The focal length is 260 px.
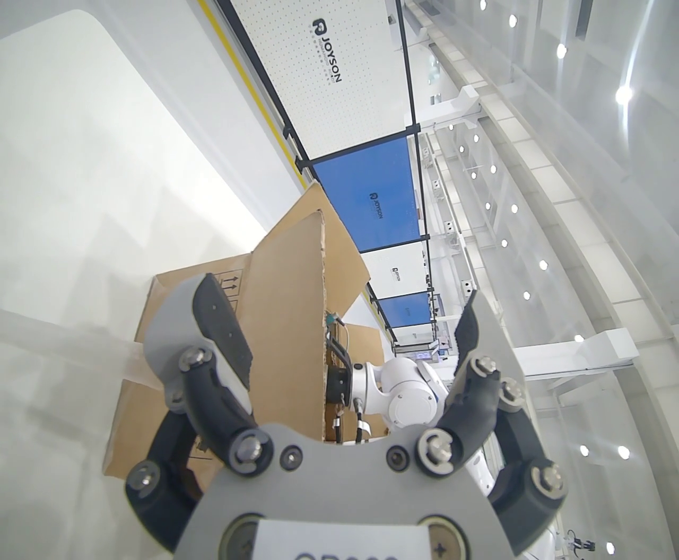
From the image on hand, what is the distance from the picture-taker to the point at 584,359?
170.24 inches

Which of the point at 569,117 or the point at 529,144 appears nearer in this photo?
the point at 569,117

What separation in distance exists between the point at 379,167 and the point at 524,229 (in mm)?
5067

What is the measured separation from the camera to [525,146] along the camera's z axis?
5.35 m

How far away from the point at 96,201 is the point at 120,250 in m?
0.06

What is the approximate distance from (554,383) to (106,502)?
7.62m

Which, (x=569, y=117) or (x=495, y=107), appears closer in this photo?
(x=569, y=117)

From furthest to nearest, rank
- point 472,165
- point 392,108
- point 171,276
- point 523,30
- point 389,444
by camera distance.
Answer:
point 472,165 > point 523,30 > point 392,108 > point 171,276 > point 389,444

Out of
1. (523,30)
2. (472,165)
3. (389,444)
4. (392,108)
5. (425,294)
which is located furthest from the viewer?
(472,165)

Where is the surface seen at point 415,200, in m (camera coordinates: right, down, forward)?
(0.746, -0.858, 2.702)

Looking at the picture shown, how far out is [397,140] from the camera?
7.232 feet

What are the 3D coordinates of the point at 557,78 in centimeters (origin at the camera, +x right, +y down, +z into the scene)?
(412.0, -392.5, 446.0)

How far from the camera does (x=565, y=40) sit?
13.211 feet

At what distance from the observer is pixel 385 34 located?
1610 millimetres

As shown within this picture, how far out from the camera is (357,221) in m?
2.96

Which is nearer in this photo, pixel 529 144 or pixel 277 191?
pixel 277 191

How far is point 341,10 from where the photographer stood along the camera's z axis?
150.6 cm

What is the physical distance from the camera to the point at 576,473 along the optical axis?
4.63 meters

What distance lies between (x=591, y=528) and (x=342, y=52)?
824.4cm

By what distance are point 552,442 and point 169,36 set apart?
824.5cm

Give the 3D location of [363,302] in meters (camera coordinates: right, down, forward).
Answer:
(0.273, 0.332, 3.817)

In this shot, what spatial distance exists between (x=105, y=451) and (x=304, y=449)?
1.130 ft

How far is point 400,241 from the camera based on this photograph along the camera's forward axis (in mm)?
3189
